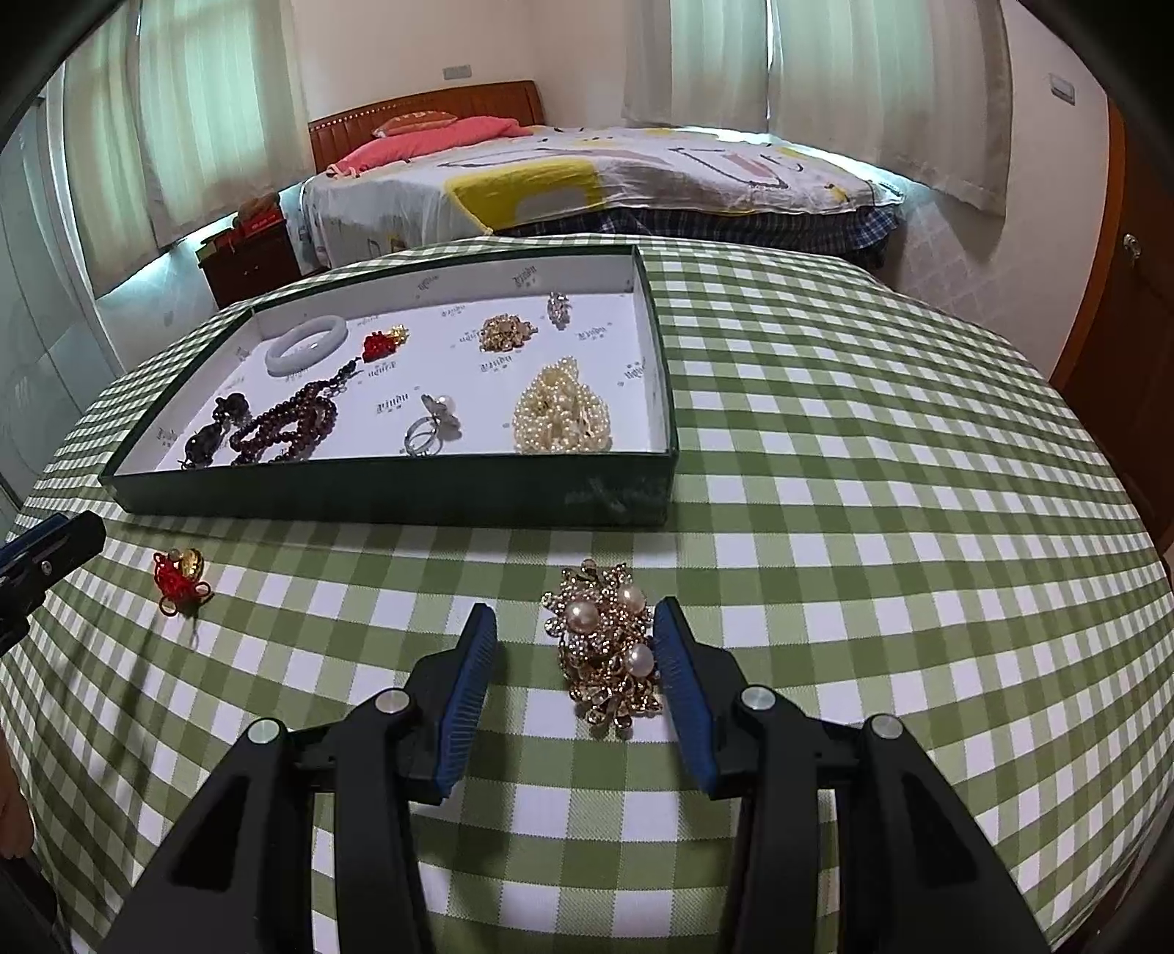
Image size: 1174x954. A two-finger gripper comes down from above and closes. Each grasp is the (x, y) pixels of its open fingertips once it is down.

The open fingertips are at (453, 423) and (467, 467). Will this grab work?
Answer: No

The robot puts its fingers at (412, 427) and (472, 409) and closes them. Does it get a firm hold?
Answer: Yes

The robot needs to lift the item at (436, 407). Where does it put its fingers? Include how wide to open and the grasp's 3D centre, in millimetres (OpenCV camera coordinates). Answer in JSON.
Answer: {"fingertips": [[440, 390], [445, 458]], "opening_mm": 52, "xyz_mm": [-59, -38, 196]}

